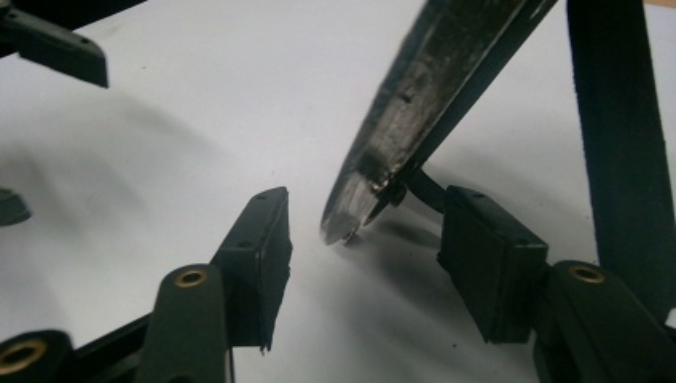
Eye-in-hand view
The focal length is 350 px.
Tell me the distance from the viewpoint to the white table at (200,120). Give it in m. 0.238
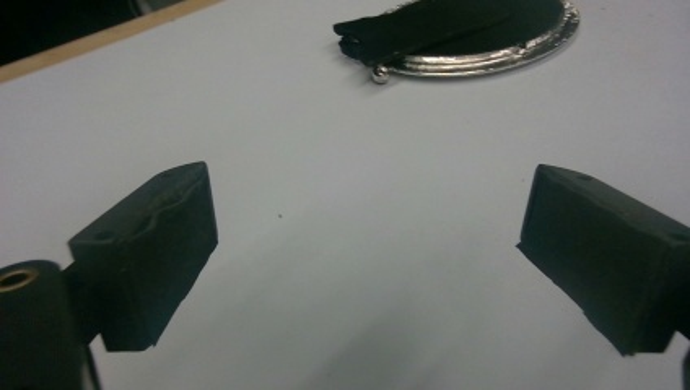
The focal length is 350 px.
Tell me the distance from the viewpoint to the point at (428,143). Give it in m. 0.207
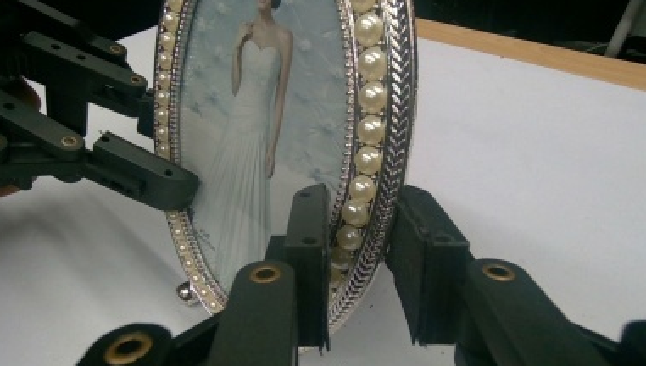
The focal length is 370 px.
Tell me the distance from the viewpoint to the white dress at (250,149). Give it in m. 0.128
